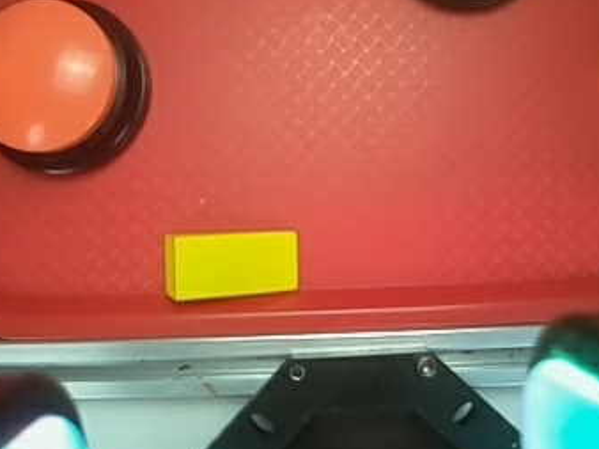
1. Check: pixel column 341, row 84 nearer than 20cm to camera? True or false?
false
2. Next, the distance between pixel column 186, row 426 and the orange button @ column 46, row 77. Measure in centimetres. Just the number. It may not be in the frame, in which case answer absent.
17.6
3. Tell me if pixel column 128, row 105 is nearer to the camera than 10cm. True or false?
false
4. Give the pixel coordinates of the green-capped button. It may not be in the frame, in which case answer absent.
absent
